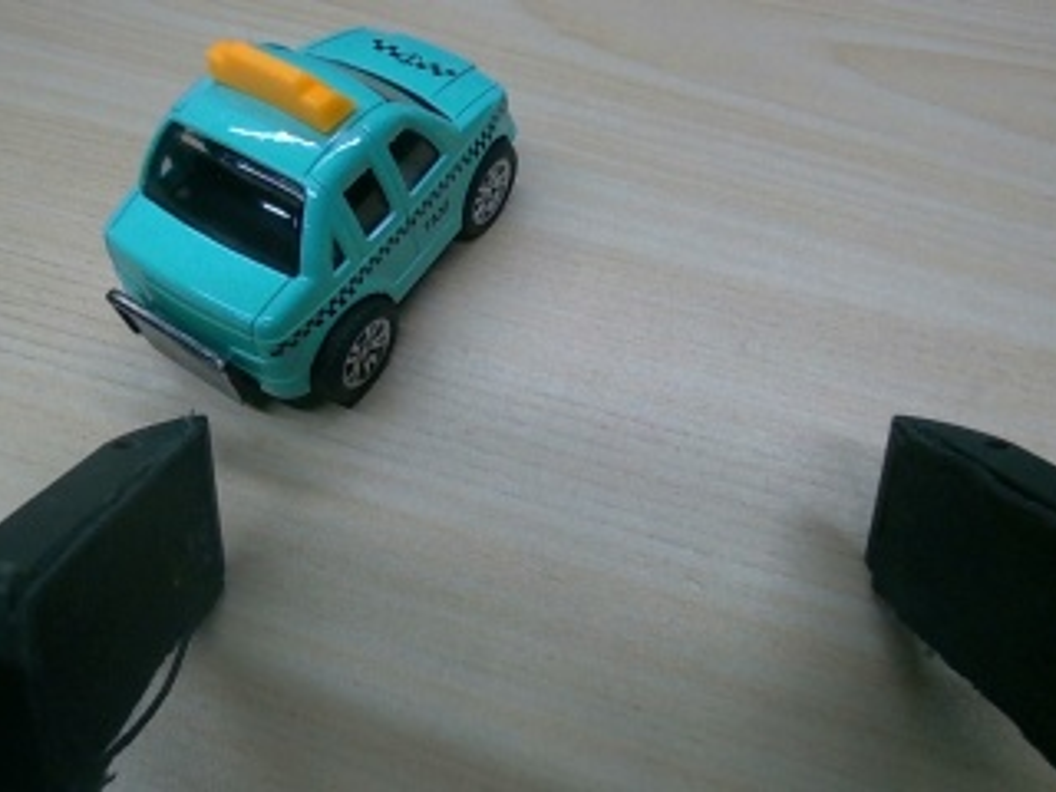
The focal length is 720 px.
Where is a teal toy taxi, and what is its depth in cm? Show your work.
Pixel: (334, 156)
Edge pixels: (169, 112), (421, 275)
Size in the image = √((421 − 169)² + (275 − 112)²) = 300 px
Actual size ≈ 4.1 cm
Distance = focal length × actual size / size in the image = 720 × 4.1 / 300 = 9.8 cm
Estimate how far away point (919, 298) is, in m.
0.12
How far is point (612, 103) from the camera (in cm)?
14.2
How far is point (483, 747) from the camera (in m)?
0.09
